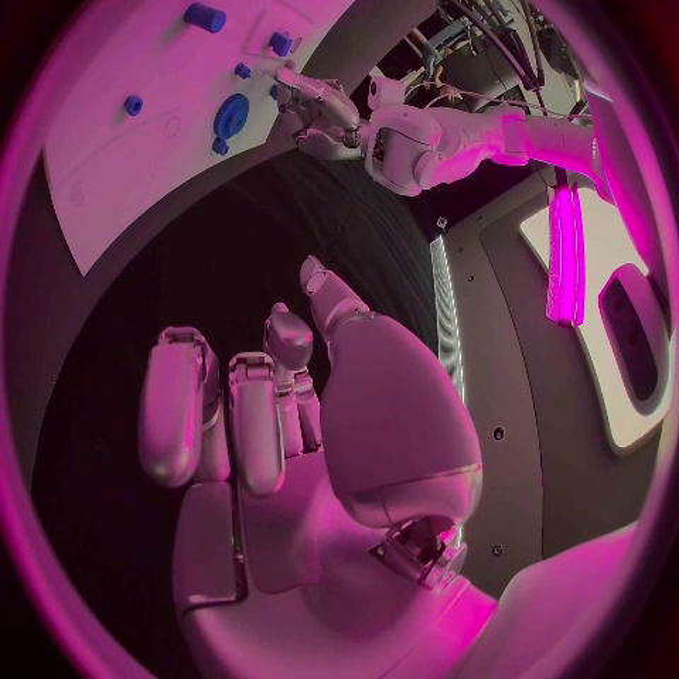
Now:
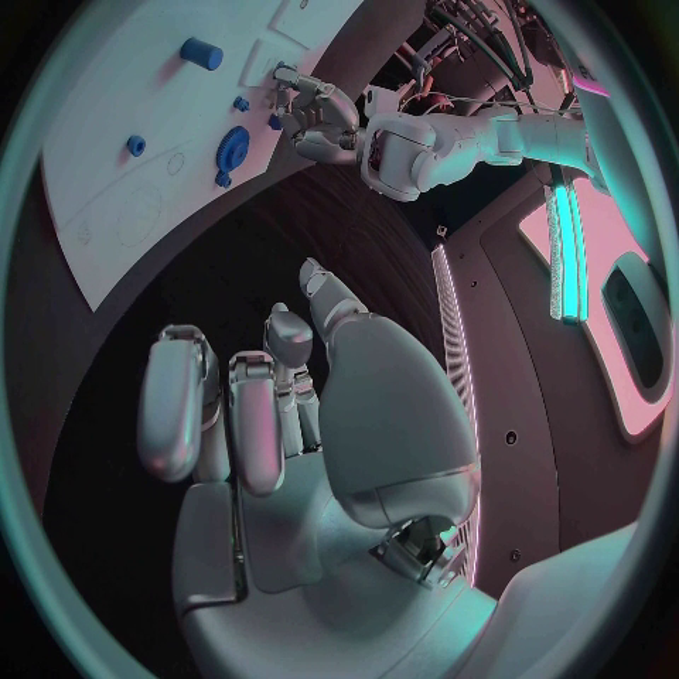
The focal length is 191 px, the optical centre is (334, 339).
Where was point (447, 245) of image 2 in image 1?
[447, 237]
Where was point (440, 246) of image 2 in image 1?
[439, 238]
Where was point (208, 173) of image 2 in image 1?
[205, 139]
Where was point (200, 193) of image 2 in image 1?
[196, 158]
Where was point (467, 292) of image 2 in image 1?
[464, 286]
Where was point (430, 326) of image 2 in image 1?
[425, 317]
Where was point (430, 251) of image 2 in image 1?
[429, 241]
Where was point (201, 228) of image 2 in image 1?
[196, 196]
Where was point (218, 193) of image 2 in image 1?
[215, 160]
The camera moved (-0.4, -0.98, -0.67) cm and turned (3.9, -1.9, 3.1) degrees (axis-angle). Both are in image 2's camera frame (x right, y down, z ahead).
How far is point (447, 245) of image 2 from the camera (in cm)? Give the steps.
In image 1: (447, 237)
Lens distortion: too large to triangulate
Depth by eye ≈ 263.4 cm
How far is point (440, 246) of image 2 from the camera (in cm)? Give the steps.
In image 1: (439, 238)
Lens distortion: too large to triangulate
Depth by eye ≈ 275.1 cm
